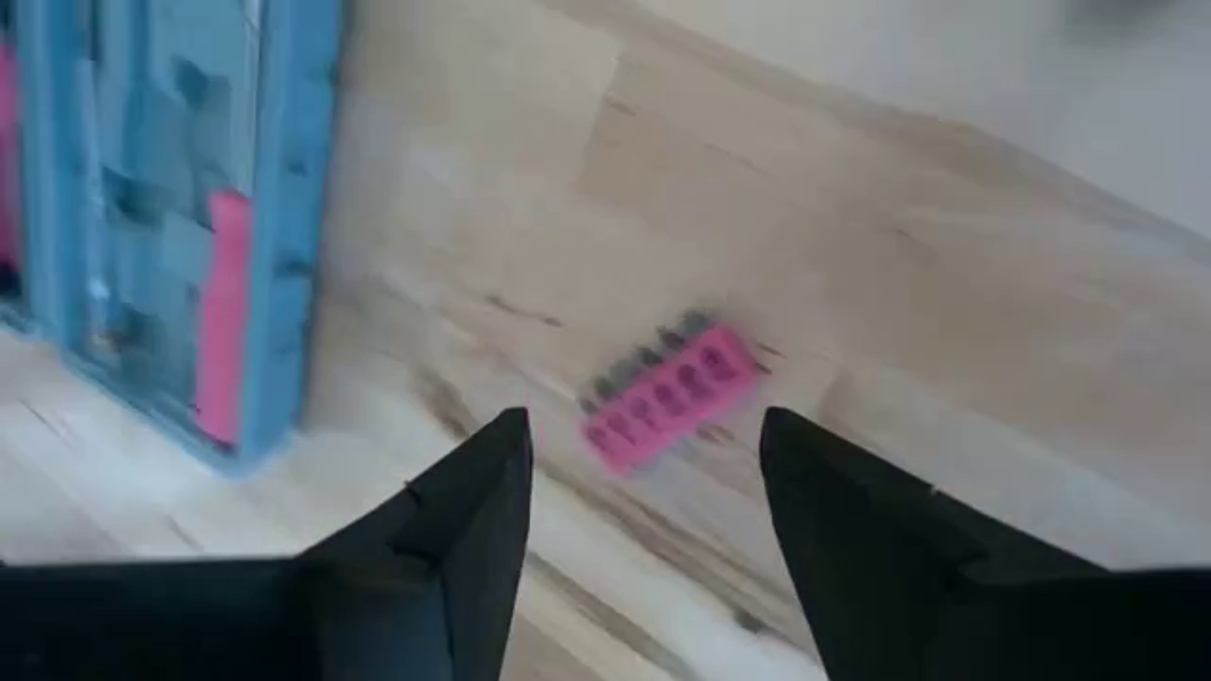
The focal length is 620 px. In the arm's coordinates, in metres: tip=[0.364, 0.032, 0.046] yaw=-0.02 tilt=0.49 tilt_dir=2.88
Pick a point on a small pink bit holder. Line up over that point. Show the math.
Small pink bit holder: at (666, 394)
Spot straight below the gripper: (740, 375)
Error right in the picture ≈ -0.020 m
Error up in the picture ≈ -0.007 m
Picture right, in the arm's axes = (cos(yaw), sin(yaw)) = (cos(-0.02), sin(-0.02)) = (1.000, -0.020)
Picture up, in the arm's axes = (-sin(yaw), cos(yaw)) = (0.020, 1.000)
Move = error right × picture right + error up × picture up = -0.020 × (1.000, -0.020) + (-0.007) × (0.020, 1.000) = (-0.020, -0.007) m
Target = tip + move = (0.364, 0.032) + (-0.020, -0.007) = (0.344, 0.025) m
Length of the move = √((-0.020)² + (-0.007)²) = 0.021 m
Already lined up (within 0.02 m)? 0.021 ≥ 0.02, so no
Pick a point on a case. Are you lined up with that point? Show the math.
Case: at (284, 226)
Spot straight below the gripper: (740, 375)
Error right in the picture ≈ -0.146 m
Error up in the picture ≈ 0.033 m
Picture right, in the arm's axes = (cos(yaw), sin(yaw)) = (cos(-0.02), sin(-0.02)) = (1.000, -0.020)
Picture up, in the arm's axes = (-sin(yaw), cos(yaw)) = (0.020, 1.000)
Move = error right × picture right + error up × picture up = -0.146 × (1.000, -0.020) + 0.033 × (0.020, 1.000) = (-0.145, 0.036) m
Target = tip + move = (0.364, 0.032) + (-0.145, 0.036) = (0.219, 0.068) m
Length of the move = √((-0.145)² + 0.036²) = 0.149 m
Lined up (within 0.02 m)? 0.149 ≥ 0.02, so no
